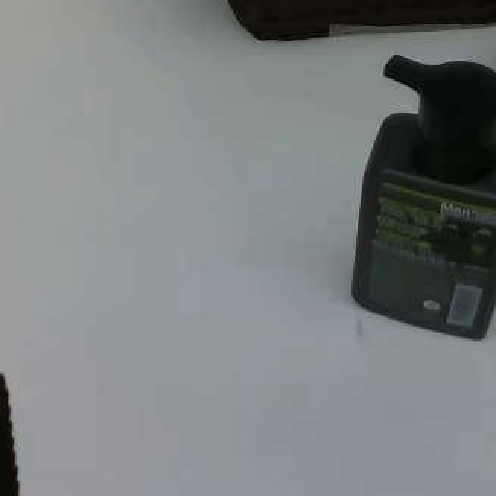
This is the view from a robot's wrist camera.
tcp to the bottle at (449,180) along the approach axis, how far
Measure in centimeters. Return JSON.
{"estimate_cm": 21.3}
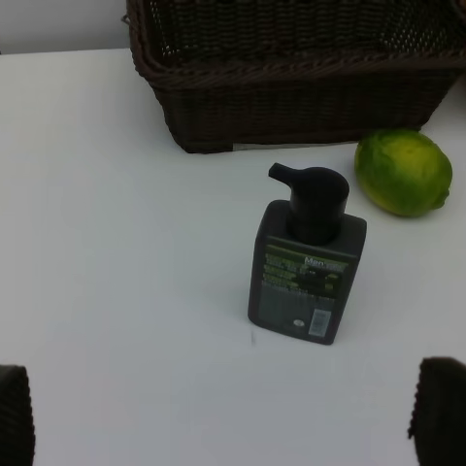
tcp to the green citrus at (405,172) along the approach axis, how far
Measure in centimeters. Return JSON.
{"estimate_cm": 34.0}
